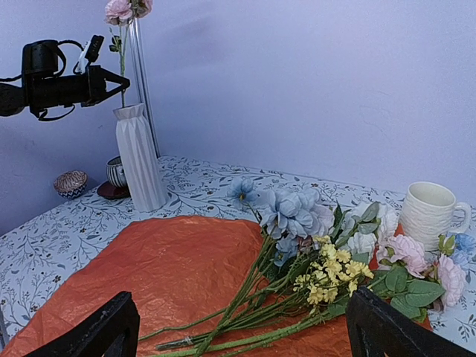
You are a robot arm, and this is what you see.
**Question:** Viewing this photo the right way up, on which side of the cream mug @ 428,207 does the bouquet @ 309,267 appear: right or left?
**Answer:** Left

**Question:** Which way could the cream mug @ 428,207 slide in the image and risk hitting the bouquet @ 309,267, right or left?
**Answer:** Left

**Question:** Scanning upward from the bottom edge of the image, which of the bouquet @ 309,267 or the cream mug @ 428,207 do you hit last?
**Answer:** The cream mug

